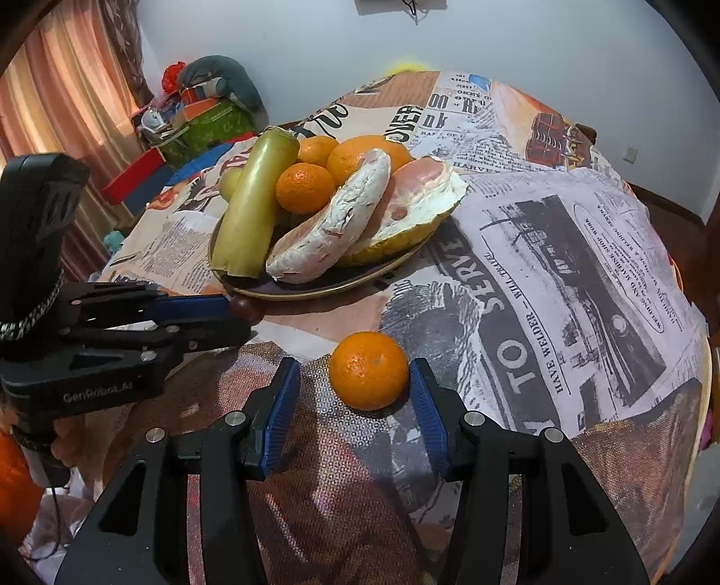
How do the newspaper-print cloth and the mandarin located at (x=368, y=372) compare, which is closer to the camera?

the mandarin

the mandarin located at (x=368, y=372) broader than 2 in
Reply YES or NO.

NO

